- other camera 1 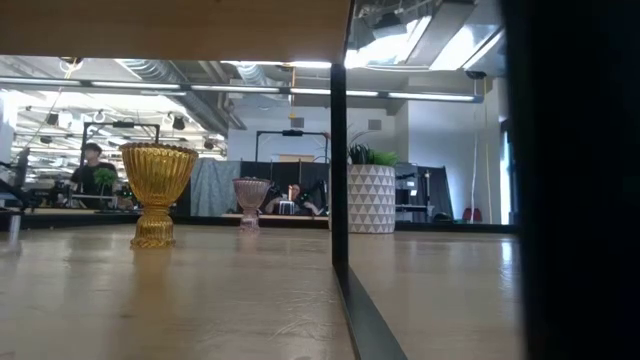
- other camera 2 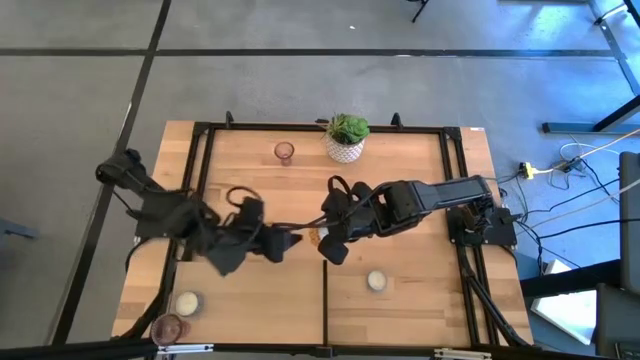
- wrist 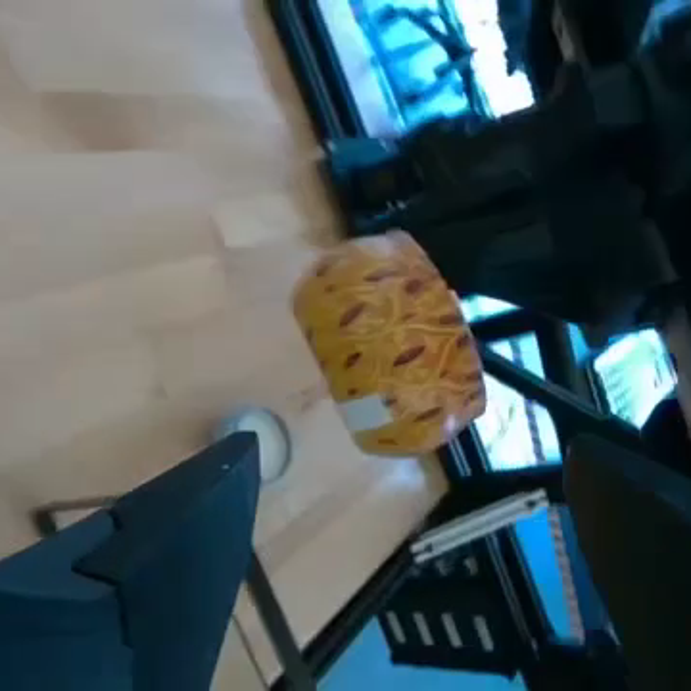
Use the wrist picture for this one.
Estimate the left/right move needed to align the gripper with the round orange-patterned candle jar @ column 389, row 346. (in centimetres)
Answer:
0.2 centimeters left
